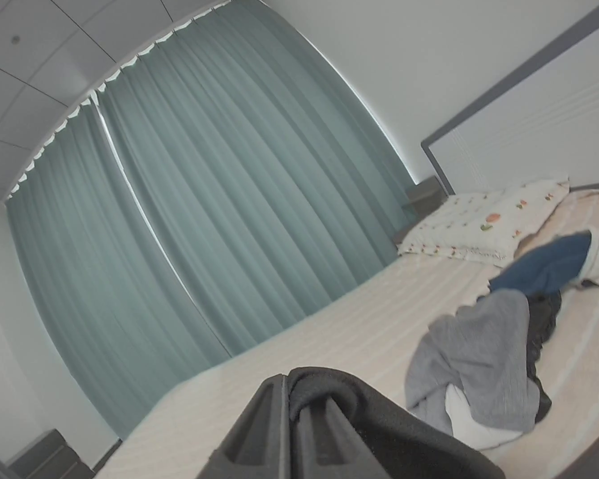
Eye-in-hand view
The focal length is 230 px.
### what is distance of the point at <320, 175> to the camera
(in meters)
1.48m.

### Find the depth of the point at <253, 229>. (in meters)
1.46m.

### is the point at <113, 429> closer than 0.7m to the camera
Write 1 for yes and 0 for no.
0

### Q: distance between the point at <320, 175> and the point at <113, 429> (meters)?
2.92m.

